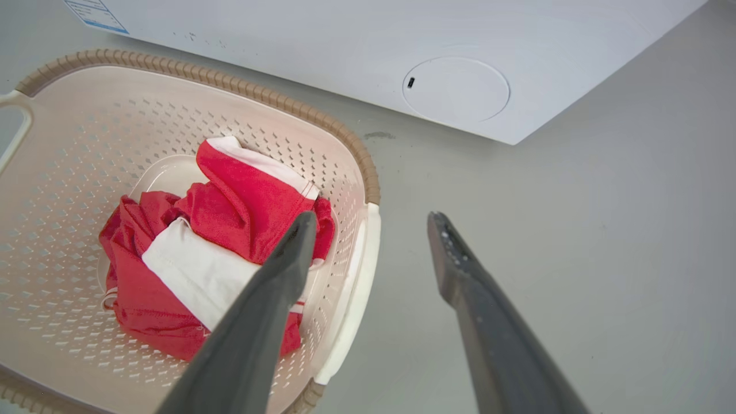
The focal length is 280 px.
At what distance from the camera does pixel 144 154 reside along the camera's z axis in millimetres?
329

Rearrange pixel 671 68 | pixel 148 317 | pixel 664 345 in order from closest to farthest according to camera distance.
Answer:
pixel 148 317 → pixel 664 345 → pixel 671 68

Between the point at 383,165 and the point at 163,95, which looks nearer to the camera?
the point at 163,95

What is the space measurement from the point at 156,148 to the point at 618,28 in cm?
46.0

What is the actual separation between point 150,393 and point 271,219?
0.17 meters

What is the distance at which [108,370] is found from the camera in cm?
21.3

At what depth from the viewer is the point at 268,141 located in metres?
0.28

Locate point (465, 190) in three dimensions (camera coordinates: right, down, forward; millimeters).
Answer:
(134, -20, 380)

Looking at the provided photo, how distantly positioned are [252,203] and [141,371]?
0.17 m

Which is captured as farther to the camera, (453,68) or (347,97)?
(347,97)

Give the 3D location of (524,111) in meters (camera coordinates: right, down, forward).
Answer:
(0.173, -0.103, 0.307)

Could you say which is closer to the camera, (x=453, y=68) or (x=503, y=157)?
(x=453, y=68)

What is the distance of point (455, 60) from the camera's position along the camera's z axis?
27.0cm

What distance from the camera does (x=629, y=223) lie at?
377 millimetres

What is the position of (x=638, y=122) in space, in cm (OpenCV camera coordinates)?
(42.6, -12.9, 42.4)

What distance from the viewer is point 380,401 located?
0.30 m

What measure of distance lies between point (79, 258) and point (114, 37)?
0.33 metres

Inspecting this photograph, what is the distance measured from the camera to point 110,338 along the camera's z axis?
245 mm

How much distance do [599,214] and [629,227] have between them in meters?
0.05

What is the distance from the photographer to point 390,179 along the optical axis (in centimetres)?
37.6

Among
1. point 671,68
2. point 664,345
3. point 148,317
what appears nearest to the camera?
point 148,317

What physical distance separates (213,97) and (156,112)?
0.09 m

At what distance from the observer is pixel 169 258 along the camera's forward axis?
259 mm
